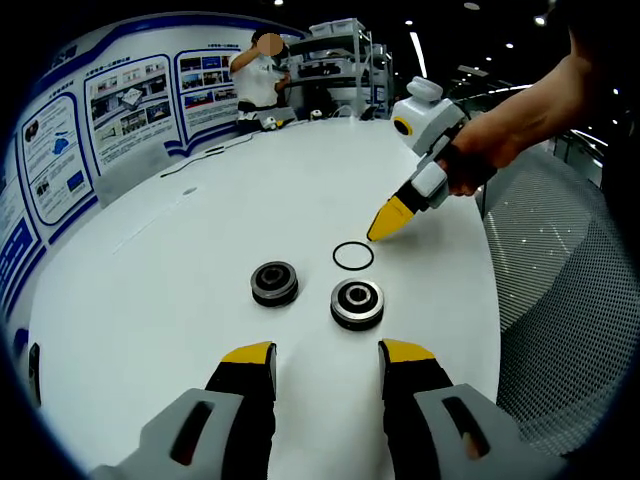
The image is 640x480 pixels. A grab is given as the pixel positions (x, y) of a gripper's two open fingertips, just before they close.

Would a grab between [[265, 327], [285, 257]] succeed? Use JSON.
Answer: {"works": true}

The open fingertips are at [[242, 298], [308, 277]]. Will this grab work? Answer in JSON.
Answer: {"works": true}

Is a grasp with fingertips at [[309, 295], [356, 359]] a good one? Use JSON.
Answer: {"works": false, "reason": "slips"}

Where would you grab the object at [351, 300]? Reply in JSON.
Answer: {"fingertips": [[318, 303], [395, 309]]}

